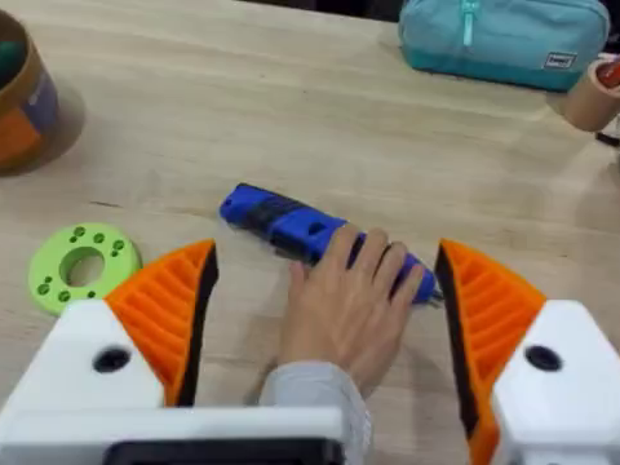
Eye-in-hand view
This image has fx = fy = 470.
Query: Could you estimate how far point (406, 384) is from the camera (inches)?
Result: 18.7 inches
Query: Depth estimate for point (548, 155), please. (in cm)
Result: 52.8 centimeters
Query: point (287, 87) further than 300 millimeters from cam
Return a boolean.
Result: true
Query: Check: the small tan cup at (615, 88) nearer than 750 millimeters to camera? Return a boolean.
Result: true
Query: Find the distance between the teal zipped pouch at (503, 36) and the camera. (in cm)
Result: 49.4 centimeters
